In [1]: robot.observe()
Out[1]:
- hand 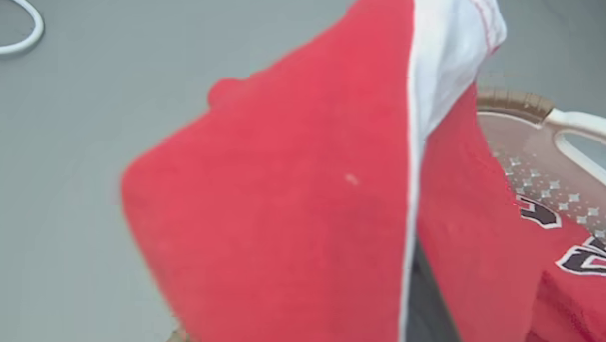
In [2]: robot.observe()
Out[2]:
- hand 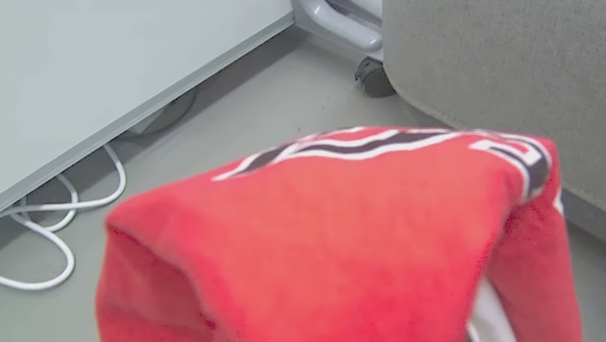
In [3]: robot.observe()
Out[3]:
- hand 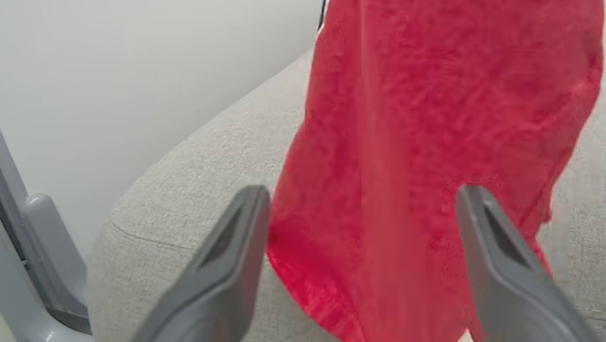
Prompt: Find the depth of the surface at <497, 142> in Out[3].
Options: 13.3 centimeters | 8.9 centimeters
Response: 13.3 centimeters

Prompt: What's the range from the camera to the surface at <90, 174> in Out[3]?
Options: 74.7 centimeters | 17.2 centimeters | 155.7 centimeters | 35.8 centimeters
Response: 74.7 centimeters

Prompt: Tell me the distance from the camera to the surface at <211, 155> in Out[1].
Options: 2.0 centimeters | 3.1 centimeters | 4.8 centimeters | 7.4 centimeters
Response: 7.4 centimeters

